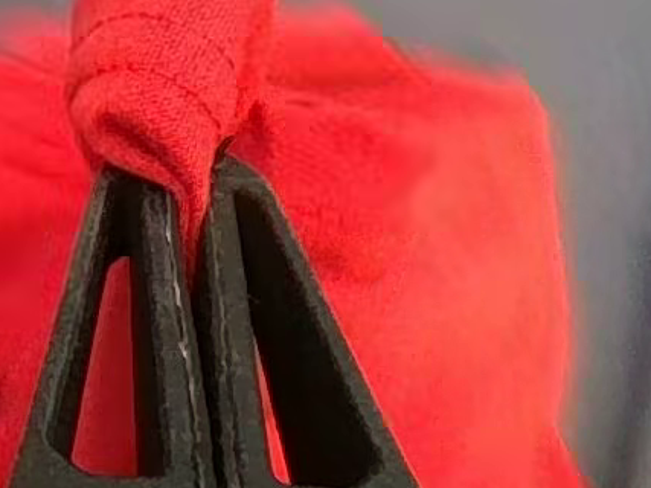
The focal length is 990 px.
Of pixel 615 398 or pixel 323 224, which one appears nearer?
pixel 323 224

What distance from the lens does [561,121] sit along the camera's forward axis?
0.28 meters

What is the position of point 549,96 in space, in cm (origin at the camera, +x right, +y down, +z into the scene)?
(5.7, -3.9, 28.1)

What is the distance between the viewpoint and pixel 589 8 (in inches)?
11.57

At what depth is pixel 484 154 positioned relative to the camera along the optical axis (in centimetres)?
24.4

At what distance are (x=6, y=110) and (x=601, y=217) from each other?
15.5cm

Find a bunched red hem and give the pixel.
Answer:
(168,29)

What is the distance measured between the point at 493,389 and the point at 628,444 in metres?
0.05

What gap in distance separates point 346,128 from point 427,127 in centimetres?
2.4

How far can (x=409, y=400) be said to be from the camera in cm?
20.9

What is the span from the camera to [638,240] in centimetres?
27.7

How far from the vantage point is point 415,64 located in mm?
272

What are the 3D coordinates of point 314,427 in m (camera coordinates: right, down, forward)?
(-0.001, 0.018, 0.099)

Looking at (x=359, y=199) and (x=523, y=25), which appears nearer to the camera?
(x=359, y=199)

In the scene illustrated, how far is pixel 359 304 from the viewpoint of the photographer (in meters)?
0.21

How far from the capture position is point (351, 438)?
95 mm

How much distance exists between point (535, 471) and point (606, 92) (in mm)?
107
